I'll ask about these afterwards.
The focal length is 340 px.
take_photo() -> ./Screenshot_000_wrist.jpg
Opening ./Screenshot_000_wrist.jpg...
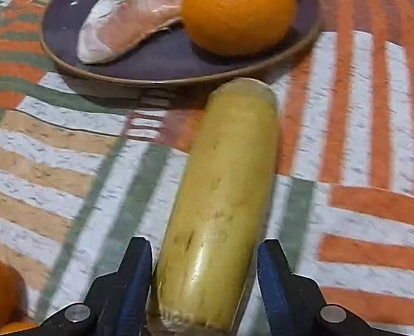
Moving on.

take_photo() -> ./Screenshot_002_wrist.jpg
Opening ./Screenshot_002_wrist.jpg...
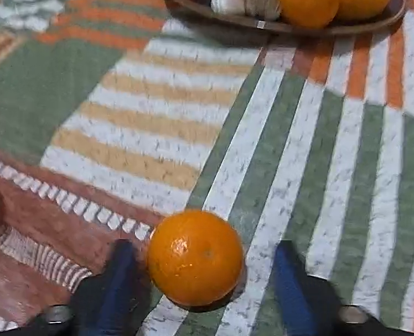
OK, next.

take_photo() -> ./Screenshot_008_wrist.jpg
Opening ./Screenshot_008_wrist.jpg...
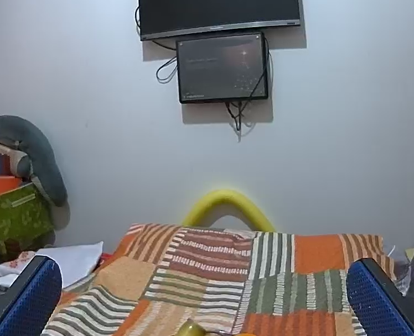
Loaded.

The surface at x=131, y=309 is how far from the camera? 61.9 cm
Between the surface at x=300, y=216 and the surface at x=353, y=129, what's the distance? 47.2 cm
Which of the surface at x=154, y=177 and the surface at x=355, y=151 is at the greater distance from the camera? the surface at x=154, y=177
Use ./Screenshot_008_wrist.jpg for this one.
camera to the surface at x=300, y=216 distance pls 155.2 cm
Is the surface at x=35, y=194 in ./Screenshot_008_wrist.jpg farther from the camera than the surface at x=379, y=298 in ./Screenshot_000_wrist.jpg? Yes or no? yes
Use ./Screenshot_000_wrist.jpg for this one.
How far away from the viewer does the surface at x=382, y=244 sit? 13.3 cm
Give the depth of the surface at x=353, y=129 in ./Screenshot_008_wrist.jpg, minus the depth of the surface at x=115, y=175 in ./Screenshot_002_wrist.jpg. 126.3 cm
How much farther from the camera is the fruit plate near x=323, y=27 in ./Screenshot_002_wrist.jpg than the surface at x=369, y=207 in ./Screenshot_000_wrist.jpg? 3.7 cm
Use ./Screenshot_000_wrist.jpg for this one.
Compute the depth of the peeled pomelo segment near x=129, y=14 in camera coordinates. 19.2 cm
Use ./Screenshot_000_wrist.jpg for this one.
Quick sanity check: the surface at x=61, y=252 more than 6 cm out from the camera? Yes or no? yes
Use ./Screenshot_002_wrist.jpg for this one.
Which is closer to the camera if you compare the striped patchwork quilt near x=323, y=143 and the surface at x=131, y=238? the surface at x=131, y=238
